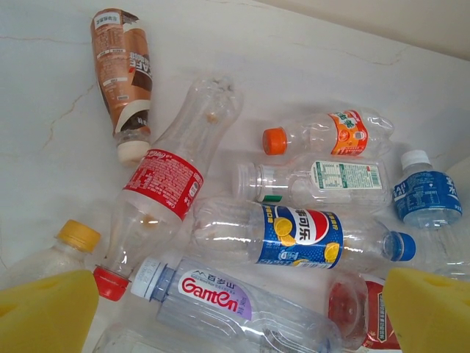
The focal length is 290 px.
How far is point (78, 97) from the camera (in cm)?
32.4
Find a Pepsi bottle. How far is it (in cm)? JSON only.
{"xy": [301, 235], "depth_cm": 25.7}
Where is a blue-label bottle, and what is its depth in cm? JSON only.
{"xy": [424, 197], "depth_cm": 31.2}
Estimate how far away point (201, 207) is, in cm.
25.8
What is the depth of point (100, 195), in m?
0.288
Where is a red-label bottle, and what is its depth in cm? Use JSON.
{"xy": [165, 180], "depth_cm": 24.6}
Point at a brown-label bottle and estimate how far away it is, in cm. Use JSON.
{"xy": [121, 66], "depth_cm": 28.8}
